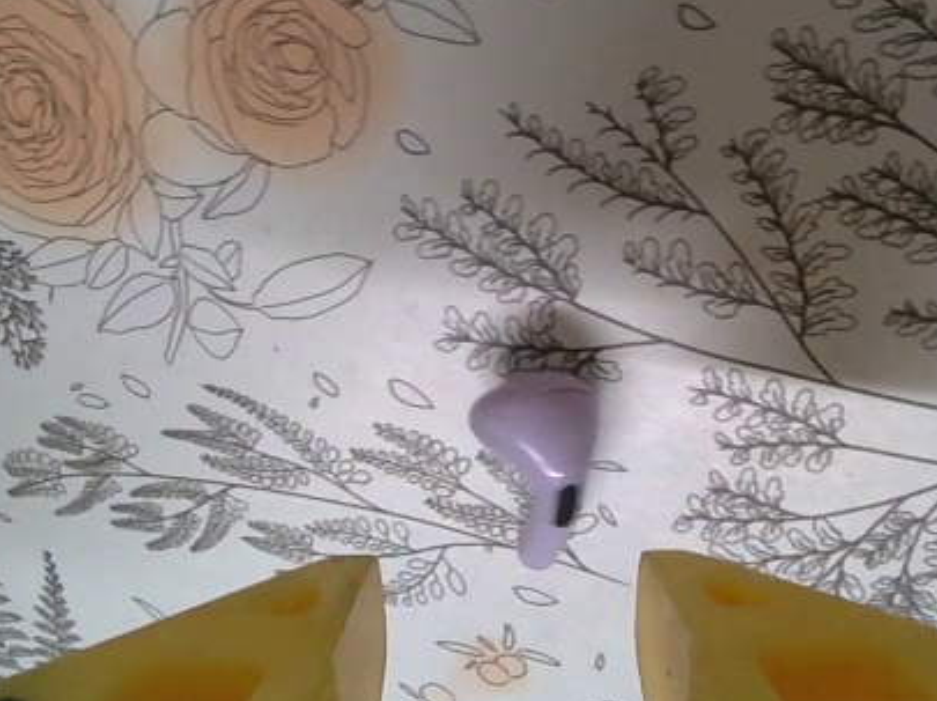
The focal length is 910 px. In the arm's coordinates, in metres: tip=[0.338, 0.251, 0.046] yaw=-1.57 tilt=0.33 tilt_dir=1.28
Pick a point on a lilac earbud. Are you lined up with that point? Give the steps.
Lilac earbud: at (535, 422)
Where the gripper would land: (566, 468)
Offset right in the image ≈ -0.004 m
Offset up in the image ≈ 0.006 m
Image right, in the arm's axes = (cos(yaw), sin(yaw)) = (cos(-1.57), sin(-1.57)) = (0.001, -1.000)
Image up, in the arm's axes = (-sin(yaw), cos(yaw)) = (1.000, 0.001)
Move = offset right × image right + offset up × image up = -0.004 × (0.001, -1.000) + 0.006 × (1.000, 0.001) = (0.006, 0.004) m
New position = tip + move = (0.338, 0.251) + (0.006, 0.004) = (0.344, 0.255) m
Distance to move = √(0.006² + 0.004²) = 0.007 m
Lined up (within 0.02 m)? 0.007 < 0.02, so yes
